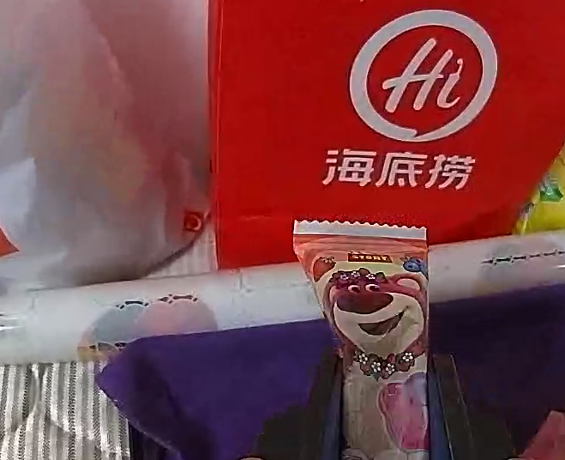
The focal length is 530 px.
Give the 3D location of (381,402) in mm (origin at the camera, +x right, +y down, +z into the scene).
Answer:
(21, 37, 109)

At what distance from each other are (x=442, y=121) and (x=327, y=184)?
0.08 meters

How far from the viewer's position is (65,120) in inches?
9.44

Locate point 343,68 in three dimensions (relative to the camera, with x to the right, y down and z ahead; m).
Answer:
(0.030, -0.084, 0.264)

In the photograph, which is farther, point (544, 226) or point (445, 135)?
point (544, 226)

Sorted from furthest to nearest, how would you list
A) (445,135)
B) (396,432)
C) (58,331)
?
1. (445,135)
2. (58,331)
3. (396,432)

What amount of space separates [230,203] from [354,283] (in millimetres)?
206

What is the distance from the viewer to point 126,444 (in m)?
0.27

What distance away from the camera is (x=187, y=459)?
0.818 feet

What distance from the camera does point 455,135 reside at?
30.0 cm

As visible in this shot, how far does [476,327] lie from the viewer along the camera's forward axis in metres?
0.32

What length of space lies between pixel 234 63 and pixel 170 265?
0.546 ft

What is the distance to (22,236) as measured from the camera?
0.847 feet

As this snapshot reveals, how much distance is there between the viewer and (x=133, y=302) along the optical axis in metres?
0.28

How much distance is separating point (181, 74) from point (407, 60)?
0.17 metres

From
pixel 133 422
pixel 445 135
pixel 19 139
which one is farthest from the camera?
pixel 445 135

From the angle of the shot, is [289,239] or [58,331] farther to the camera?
[289,239]

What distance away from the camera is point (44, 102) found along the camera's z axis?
0.22m

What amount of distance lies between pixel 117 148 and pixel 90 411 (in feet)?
0.49

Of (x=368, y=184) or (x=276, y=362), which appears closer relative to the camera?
(x=276, y=362)

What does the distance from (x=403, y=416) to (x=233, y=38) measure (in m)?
0.20

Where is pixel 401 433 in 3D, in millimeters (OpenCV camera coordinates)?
(24, 43, 104)

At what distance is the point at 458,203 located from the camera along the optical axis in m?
0.34
